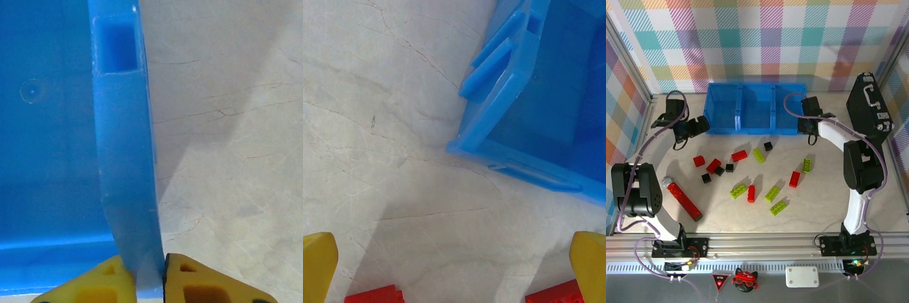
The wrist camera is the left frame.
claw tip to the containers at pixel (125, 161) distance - 0.05 meters
